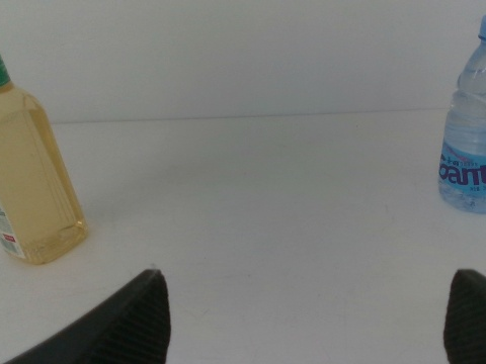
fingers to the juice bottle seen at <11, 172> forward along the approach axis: 22.0 cm
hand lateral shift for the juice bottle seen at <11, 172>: 20.8 cm to the left
